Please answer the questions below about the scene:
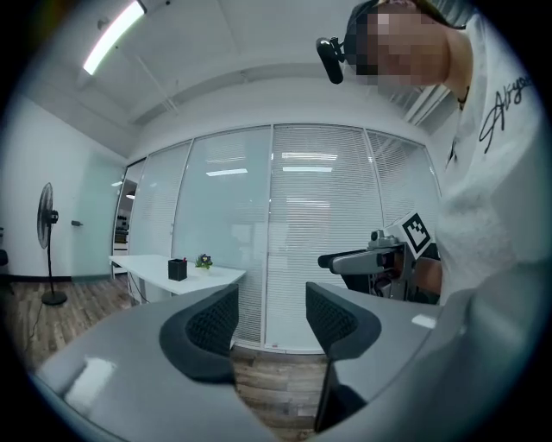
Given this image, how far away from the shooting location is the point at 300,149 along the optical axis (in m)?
1.256

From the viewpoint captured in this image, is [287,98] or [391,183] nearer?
[391,183]

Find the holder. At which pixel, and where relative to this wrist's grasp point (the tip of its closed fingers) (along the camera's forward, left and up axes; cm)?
[176,268], offset (53.4, 61.0, -24.2)

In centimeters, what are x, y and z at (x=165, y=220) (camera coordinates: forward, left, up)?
(129.9, 135.1, -0.8)

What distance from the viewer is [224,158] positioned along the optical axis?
52.52 inches

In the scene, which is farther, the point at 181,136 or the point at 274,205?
the point at 181,136

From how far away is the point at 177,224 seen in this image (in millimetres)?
1268

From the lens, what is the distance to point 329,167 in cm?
118.9

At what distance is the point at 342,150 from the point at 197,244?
180.6 cm

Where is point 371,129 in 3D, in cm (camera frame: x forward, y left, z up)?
(120.9, -117.4, 111.7)

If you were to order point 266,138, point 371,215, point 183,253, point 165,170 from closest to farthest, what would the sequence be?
point 371,215
point 183,253
point 266,138
point 165,170

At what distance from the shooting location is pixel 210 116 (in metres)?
1.493

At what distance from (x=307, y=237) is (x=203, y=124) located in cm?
205.5

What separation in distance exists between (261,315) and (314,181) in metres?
1.333

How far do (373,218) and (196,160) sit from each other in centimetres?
207.0

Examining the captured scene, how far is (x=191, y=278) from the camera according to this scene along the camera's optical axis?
72.3 centimetres

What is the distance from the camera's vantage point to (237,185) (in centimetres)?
125.0

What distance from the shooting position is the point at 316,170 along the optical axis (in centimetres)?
119.8
